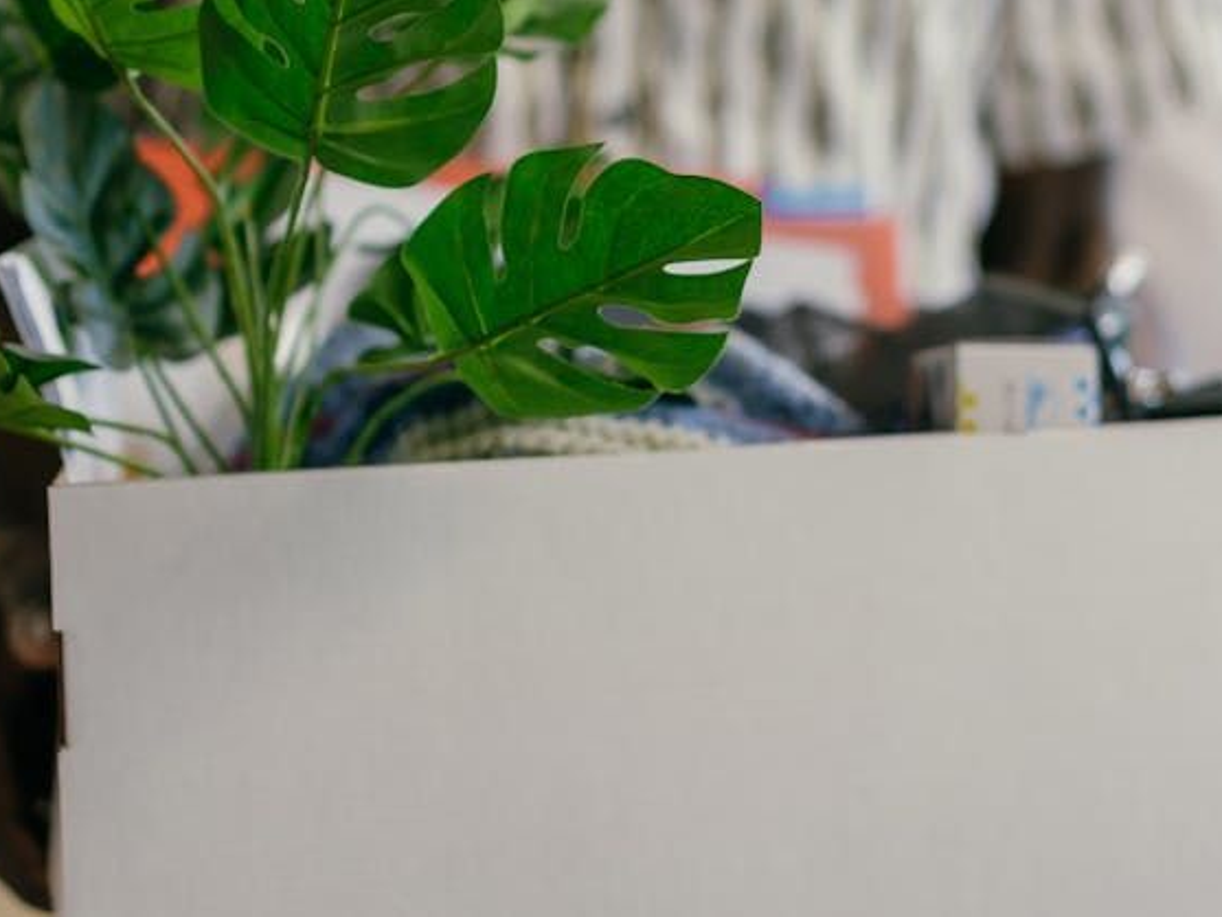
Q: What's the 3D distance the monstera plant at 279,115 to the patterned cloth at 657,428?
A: Roughly 0.20 metres.
